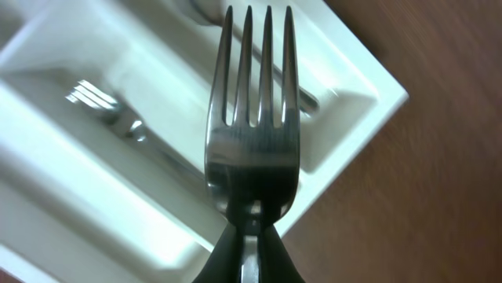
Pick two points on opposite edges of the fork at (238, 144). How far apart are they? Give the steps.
Real span ≈ 2.8 cm
Endpoints: (205, 144), (299, 144)
Span in the image = 299 − 205 = 94 px
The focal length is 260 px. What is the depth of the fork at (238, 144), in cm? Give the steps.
Depth = focal length × real span / span in the image = 260 × 2.8 / 94 = 7.7 cm
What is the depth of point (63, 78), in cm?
23.4
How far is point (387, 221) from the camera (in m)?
0.298
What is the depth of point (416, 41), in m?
0.282
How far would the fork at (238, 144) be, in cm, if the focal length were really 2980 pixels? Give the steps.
Depth = focal length × real span / span in the image = 2980 × 2.8 / 94 = 88.8 cm
